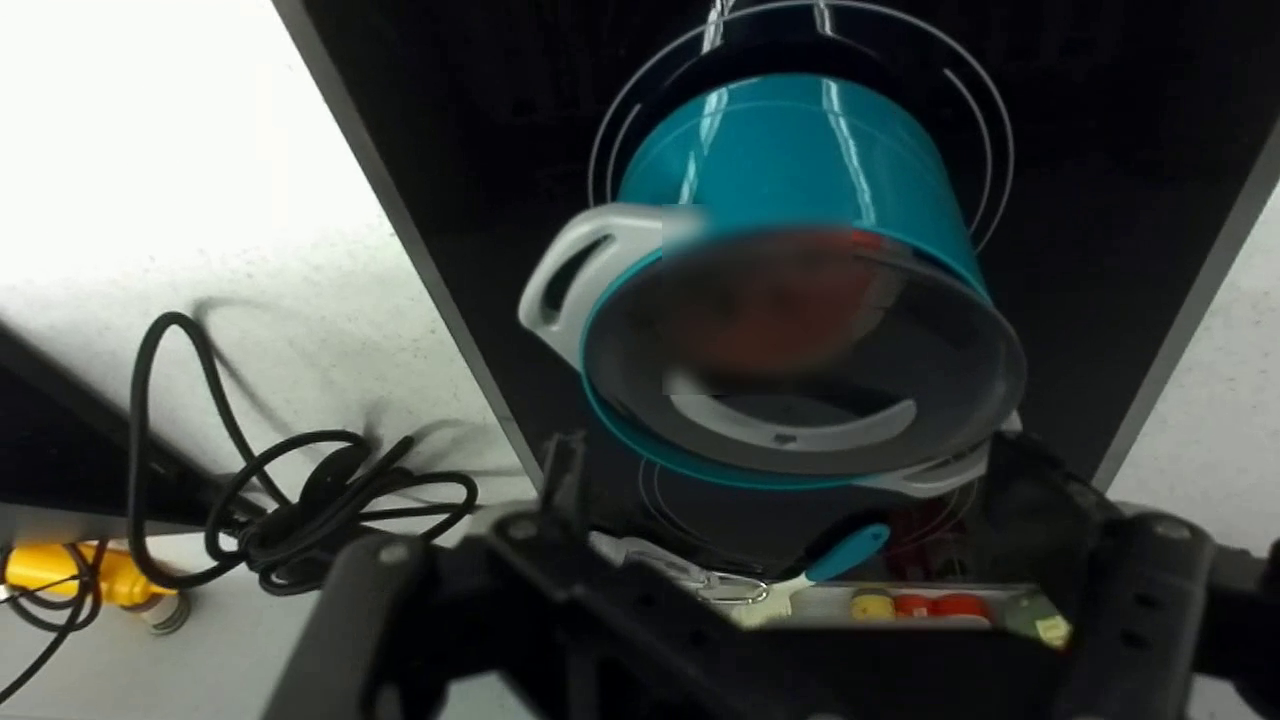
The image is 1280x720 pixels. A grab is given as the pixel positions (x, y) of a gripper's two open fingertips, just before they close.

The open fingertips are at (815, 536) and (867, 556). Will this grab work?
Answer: Yes

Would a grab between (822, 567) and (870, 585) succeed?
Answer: No

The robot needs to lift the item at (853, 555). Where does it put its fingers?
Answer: [[806, 537], [878, 556]]

